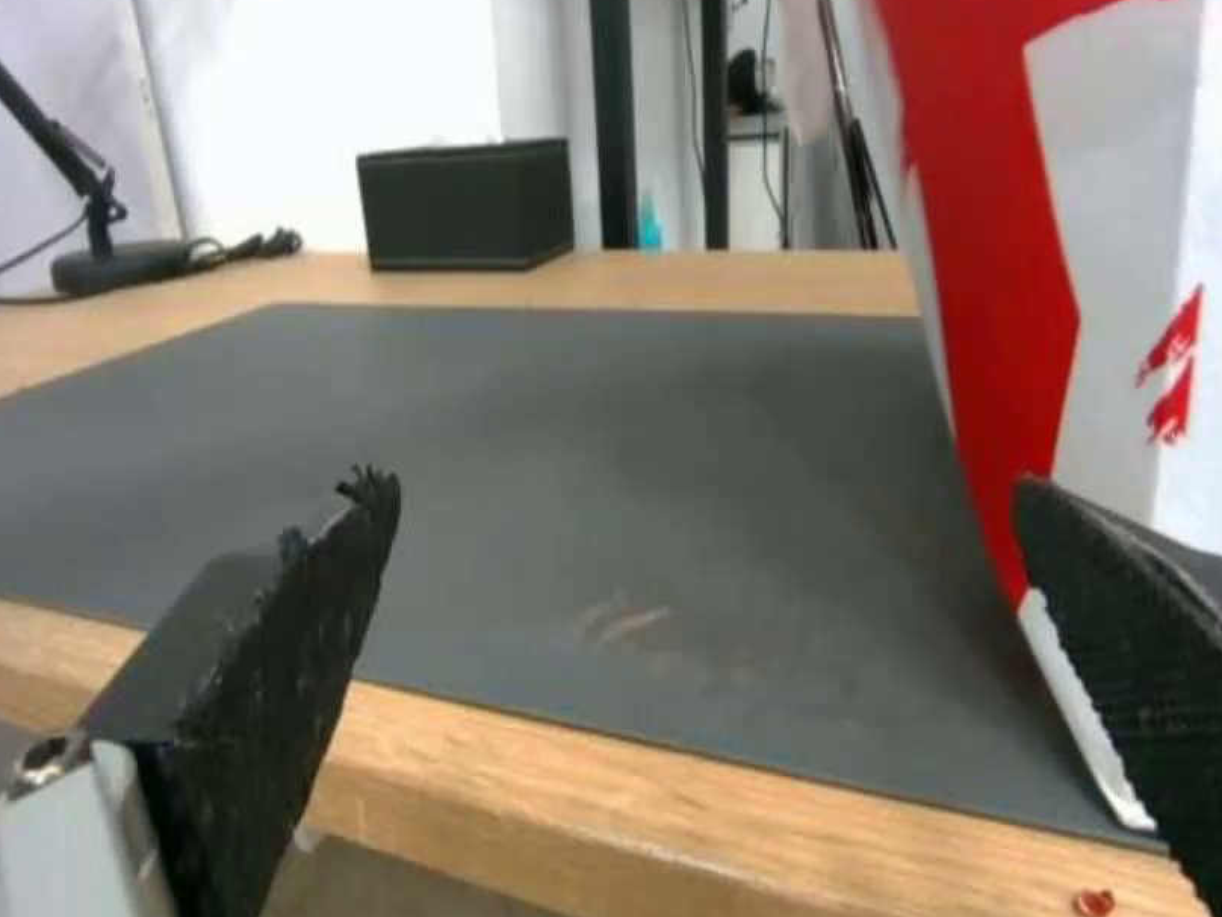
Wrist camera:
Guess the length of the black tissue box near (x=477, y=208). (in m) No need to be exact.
0.23 m
